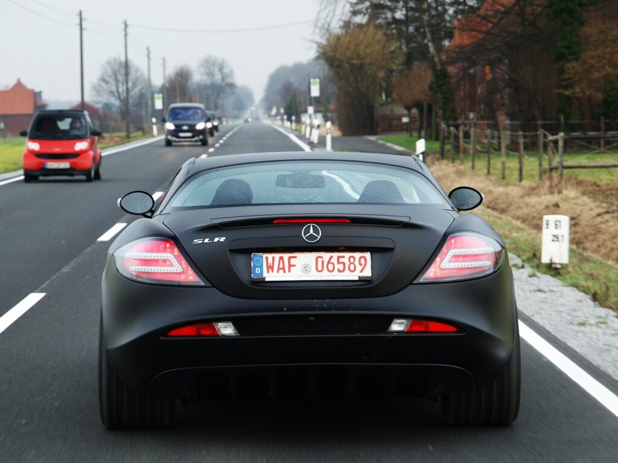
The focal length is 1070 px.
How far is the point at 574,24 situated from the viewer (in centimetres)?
3553

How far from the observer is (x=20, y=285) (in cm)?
951

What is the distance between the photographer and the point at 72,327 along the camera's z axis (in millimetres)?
7457

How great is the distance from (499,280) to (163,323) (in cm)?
142

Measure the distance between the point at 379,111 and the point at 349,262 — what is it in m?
72.1

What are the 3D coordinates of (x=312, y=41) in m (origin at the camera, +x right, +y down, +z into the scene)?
(0.14, -7.95, 44.62)

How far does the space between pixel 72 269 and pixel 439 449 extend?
21.8 ft

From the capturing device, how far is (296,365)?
171 inches

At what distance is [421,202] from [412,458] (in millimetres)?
1396

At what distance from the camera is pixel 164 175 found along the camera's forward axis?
26.3 metres

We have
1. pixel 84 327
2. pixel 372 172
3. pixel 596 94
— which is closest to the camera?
pixel 372 172

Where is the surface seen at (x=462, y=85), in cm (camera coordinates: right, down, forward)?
(695, -662, 4834)

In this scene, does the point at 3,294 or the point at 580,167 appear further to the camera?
the point at 580,167

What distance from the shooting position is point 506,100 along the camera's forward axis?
1750 inches

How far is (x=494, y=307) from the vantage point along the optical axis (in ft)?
14.7

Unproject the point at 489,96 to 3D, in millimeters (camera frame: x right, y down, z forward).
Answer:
(6723, -5056, 39875)

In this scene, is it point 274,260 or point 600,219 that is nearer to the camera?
point 274,260

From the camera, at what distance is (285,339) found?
4301 mm

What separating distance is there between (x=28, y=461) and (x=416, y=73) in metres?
52.9

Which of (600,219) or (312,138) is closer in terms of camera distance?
(600,219)

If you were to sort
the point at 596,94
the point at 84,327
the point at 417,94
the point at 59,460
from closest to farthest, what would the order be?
the point at 59,460
the point at 84,327
the point at 596,94
the point at 417,94

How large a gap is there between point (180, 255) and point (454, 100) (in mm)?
44414

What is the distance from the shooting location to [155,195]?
63.5ft
